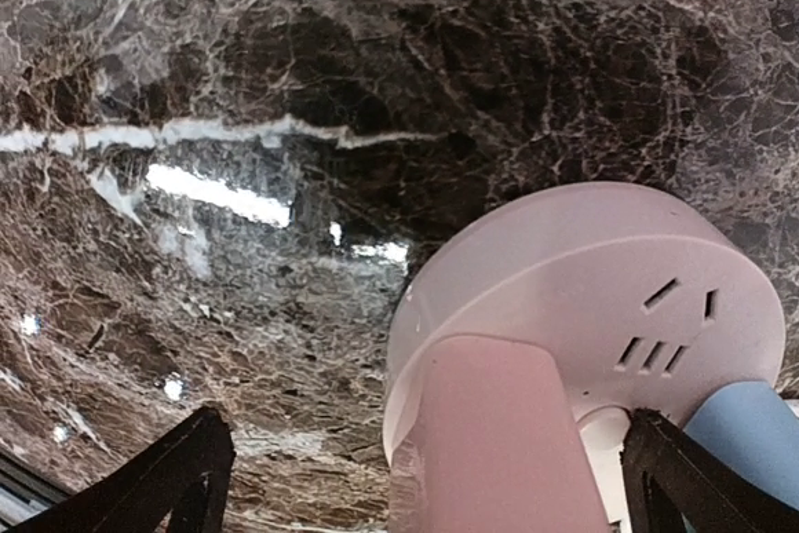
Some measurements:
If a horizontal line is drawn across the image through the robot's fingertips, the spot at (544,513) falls below it.
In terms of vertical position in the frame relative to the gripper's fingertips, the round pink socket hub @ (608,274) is further up.
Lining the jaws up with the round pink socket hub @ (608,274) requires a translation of 32 millimeters right and 41 millimeters up.
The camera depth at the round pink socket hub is 80 millimeters.
